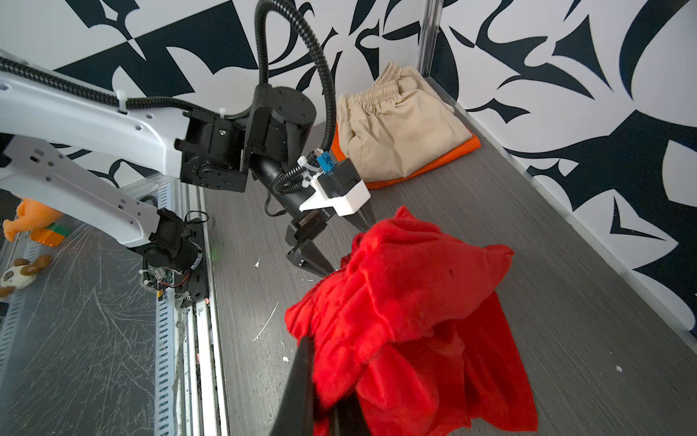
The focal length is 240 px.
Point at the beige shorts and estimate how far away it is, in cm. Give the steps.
Position in the image: (400, 128)
Opposite edges: (346, 156), (437, 95)
Size in the image = √((437 − 346)² + (156 − 95)²) = 110 px
Physical size ≈ 24.7 cm
Distance = focal length × physical size / size in the image = 240 × 24.7 / 110 = 53.9 cm
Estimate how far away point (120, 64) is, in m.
0.508
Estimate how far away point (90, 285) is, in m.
0.579
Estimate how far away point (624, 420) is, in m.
0.335
